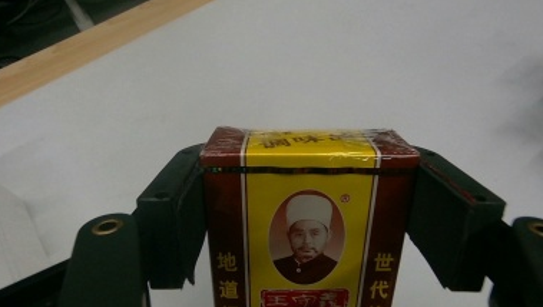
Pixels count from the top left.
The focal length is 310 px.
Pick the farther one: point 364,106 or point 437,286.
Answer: Point 364,106
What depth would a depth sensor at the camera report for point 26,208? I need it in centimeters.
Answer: Roughly 24.3 cm
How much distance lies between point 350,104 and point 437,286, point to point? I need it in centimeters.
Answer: Roughly 15.8 cm
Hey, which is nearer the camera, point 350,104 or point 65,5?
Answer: Point 350,104
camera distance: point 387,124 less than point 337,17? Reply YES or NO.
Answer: YES
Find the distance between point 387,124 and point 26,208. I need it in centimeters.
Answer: Roughly 30.0 cm
